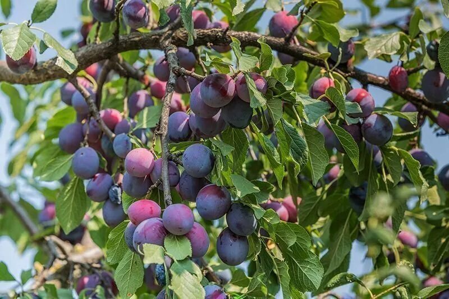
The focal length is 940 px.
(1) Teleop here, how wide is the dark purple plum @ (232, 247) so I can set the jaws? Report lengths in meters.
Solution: 0.034 metres
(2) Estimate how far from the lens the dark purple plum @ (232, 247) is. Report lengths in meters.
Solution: 0.955 metres
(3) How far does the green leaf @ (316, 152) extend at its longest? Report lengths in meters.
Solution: 0.065 metres
